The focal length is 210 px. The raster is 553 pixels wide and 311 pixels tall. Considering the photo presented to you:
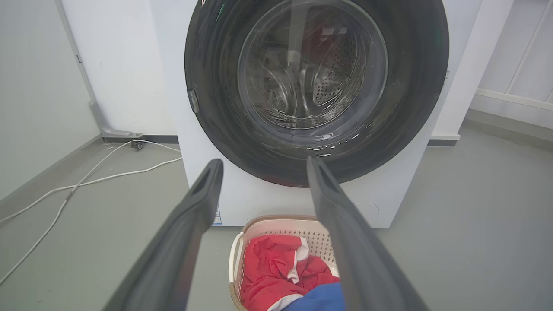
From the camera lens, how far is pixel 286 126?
0.537 metres

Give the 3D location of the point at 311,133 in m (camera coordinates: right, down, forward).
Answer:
(0.092, -0.042, 0.535)

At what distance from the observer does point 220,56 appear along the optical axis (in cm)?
40.2

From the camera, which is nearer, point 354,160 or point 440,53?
point 440,53

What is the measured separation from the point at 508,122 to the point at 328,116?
1.609 metres

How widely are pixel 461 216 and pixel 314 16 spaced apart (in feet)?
2.837

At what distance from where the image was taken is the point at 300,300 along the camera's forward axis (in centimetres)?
38.6

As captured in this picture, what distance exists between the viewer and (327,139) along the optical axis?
51.9 centimetres

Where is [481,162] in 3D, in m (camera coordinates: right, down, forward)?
(1.058, 0.063, 1.038)

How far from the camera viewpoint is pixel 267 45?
1.423 feet

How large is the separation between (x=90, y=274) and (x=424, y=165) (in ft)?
4.440

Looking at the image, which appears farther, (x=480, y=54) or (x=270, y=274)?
(x=480, y=54)

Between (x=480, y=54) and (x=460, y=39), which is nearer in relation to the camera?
(x=460, y=39)

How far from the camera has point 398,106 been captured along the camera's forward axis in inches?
16.82

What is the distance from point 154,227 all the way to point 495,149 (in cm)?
174.0

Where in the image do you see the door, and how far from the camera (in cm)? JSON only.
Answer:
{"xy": [207, 65], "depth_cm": 40.1}

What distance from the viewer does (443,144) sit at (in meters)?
1.187

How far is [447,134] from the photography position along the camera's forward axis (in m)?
1.159
